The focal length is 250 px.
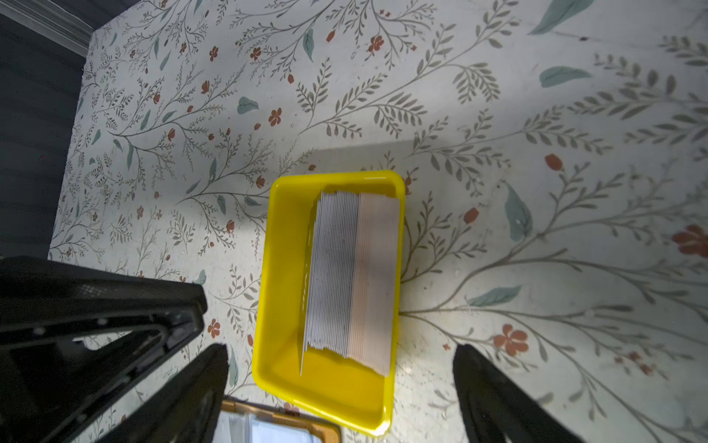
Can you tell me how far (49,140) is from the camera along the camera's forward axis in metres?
0.490

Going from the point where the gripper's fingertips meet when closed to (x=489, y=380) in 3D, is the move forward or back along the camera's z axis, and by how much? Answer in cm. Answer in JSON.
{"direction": "back", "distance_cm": 1.9}

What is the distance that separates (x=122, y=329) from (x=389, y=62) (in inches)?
8.64

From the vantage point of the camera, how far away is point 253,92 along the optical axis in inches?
10.18

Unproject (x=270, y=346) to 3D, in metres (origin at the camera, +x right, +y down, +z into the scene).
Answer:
(-0.049, 0.083, 0.170)

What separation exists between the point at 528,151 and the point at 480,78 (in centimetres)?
5.5

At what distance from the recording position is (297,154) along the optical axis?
0.731 ft

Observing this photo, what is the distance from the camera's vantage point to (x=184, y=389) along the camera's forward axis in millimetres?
70

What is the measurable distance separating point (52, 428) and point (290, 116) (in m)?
0.221

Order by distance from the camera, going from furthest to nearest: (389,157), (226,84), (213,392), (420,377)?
1. (226,84)
2. (389,157)
3. (420,377)
4. (213,392)

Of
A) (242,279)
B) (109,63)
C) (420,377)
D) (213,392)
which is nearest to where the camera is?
(213,392)

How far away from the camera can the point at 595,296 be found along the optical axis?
12.6cm

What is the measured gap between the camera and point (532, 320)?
0.444 ft

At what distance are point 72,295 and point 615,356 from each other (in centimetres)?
24.0

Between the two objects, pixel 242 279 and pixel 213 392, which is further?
pixel 242 279

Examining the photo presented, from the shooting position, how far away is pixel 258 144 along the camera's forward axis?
9.69 inches

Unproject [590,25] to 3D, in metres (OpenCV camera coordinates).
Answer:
(0.141, -0.102, 0.141)

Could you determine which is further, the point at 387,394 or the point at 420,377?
the point at 420,377

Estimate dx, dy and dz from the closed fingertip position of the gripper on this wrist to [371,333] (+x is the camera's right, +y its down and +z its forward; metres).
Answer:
(0.016, 0.006, 0.034)

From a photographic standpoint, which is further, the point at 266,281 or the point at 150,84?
the point at 150,84

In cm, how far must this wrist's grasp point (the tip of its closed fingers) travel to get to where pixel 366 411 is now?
6.3

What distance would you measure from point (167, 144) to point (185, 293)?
28.2cm

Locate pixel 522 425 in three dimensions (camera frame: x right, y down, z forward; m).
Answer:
(0.045, 0.049, 0.062)

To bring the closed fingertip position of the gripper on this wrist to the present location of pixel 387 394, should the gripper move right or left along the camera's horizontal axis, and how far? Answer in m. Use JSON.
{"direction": "right", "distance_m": 0.024}

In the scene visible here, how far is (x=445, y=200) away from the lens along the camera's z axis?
163mm

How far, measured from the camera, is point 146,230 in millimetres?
315

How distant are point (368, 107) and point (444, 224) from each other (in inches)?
4.07
